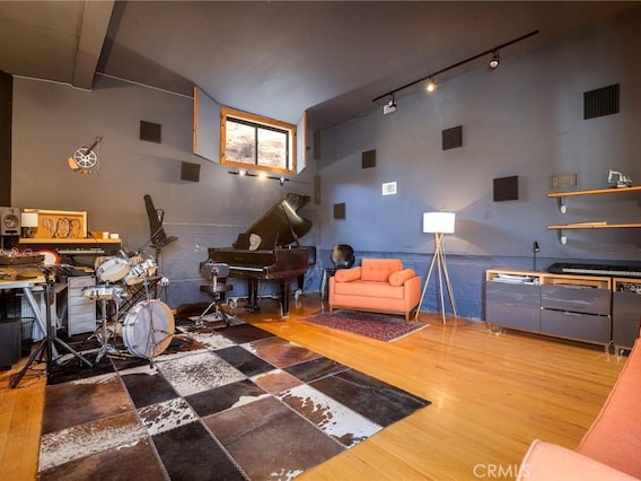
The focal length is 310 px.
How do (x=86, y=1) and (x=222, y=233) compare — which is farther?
(x=222, y=233)

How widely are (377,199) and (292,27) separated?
10.2ft

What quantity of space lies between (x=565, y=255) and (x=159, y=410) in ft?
14.4

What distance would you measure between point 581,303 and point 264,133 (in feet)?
16.7

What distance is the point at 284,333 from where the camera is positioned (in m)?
3.75

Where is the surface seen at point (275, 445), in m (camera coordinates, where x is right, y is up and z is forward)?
(-0.25, -1.13, 1.72)

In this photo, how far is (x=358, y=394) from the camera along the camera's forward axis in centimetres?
226

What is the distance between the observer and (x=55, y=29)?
2977 mm

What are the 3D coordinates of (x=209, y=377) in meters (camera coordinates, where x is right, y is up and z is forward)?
(-0.91, -1.12, 2.55)

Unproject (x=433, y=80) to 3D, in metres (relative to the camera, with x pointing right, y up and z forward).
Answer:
(1.68, 2.38, 4.68)

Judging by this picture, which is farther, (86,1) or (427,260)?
(427,260)

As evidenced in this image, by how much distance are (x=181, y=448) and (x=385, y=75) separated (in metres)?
4.78

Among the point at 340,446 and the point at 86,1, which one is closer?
the point at 340,446

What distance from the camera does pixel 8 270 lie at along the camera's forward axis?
2760mm

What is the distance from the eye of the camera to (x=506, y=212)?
4205mm

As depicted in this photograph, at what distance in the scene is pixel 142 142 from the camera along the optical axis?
15.3ft

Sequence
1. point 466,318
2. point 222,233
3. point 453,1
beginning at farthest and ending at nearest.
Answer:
point 222,233 → point 466,318 → point 453,1

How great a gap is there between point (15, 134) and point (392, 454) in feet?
17.1

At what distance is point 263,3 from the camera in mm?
3005

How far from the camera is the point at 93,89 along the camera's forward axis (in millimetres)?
4279

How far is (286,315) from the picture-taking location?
4.39m

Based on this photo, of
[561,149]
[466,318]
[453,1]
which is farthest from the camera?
[466,318]

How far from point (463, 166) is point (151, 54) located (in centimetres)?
441
